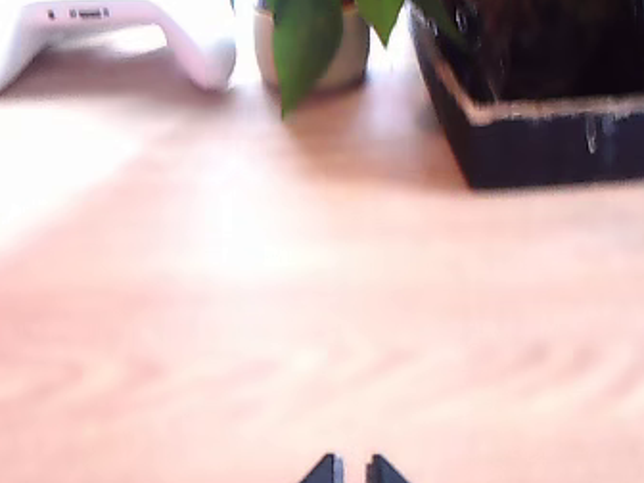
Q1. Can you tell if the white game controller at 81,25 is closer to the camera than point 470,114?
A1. No

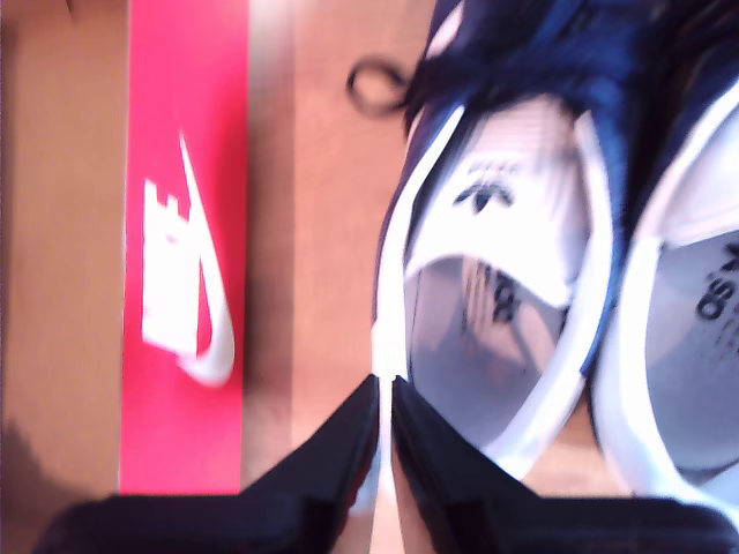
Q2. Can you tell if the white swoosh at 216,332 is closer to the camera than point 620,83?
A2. No

